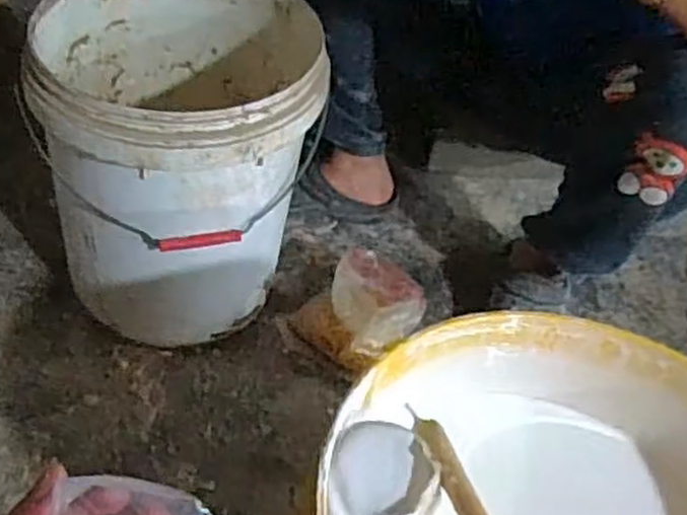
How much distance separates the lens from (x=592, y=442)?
608 millimetres

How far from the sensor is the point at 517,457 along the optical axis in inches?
23.67

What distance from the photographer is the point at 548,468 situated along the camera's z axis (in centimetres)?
59.8

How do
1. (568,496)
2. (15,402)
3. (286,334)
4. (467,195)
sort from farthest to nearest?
(467,195) > (286,334) > (15,402) > (568,496)

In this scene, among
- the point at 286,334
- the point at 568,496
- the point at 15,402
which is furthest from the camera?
the point at 286,334

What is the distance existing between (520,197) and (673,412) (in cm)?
67.6

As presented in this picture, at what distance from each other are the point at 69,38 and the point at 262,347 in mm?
443

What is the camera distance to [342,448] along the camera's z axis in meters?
0.474

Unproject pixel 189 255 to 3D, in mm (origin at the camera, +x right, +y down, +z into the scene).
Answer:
(-165, -2, 814)

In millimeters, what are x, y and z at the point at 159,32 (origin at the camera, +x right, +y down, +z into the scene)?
(-229, -281, 937)

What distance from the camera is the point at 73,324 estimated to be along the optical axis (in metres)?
0.927

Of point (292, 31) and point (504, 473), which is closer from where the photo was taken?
point (504, 473)

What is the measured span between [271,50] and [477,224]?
42.1cm

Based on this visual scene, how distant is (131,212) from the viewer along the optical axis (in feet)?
2.486

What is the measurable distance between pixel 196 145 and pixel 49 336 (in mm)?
373

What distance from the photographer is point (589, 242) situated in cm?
93.7

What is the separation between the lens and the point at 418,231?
1.152 metres

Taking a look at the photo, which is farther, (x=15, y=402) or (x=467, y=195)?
(x=467, y=195)

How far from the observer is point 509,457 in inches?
23.66

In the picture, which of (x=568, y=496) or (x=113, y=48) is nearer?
(x=568, y=496)

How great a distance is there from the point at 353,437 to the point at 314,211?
0.685 meters

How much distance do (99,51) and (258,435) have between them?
19.34 inches

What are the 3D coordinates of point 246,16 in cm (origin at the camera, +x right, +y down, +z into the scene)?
(-11.8, -29.0, 91.6)
